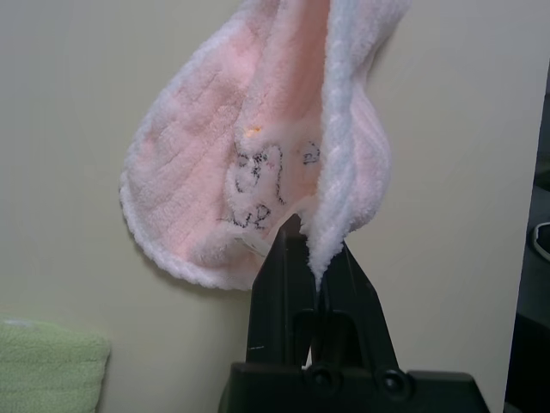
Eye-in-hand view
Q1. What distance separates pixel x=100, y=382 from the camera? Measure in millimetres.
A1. 189 mm

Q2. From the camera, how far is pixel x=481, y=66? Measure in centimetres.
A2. 20.1 cm

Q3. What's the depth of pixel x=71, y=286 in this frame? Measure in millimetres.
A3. 193 mm

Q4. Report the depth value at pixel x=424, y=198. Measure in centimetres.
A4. 20.3 cm

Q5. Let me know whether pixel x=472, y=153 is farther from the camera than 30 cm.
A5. no

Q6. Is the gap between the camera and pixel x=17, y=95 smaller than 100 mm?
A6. no

